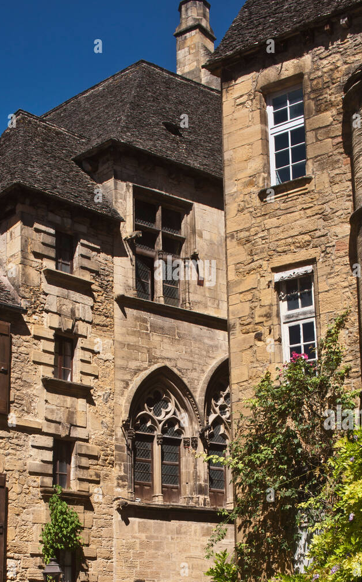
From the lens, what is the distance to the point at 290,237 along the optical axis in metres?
15.4

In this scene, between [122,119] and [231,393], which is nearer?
[231,393]

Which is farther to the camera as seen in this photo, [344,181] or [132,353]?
[132,353]

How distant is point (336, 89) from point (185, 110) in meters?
10.0

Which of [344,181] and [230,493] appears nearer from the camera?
[344,181]

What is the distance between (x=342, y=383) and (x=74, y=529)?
6.77m

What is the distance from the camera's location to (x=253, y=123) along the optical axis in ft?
53.9

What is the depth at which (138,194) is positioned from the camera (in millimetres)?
21973

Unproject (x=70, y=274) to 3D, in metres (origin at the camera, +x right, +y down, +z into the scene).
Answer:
(-2.22, -0.33, 19.73)

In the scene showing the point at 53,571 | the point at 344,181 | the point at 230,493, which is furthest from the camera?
the point at 230,493

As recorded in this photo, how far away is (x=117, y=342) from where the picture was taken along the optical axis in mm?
20374

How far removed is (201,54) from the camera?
3003 centimetres

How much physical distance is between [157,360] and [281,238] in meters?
6.29

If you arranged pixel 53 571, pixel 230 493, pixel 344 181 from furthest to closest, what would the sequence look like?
pixel 230 493, pixel 53 571, pixel 344 181

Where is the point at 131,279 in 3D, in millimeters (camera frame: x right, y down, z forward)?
(-1068, -253, 21147)

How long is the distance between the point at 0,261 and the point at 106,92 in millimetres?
7625

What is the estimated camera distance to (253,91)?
16.6m

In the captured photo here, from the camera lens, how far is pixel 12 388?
18063mm

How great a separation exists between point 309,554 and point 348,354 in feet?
12.8

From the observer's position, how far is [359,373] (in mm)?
13810

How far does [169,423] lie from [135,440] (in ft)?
3.64

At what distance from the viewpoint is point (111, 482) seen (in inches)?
763

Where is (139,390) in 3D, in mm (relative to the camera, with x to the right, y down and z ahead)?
(-857, 2079, 20505)
